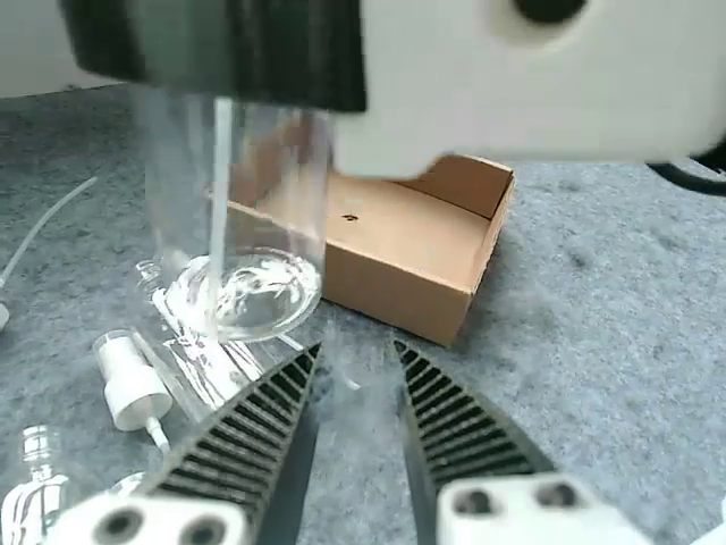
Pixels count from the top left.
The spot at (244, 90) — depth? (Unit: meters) I'd say 0.063 m.
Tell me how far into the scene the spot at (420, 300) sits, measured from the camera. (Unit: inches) Looks like 10.4 in.
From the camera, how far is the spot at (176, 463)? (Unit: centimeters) Its depth is about 8.6 cm.
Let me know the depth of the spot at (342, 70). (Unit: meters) Around 0.056 m.
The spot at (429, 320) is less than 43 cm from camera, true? yep
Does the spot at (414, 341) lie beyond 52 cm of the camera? nope
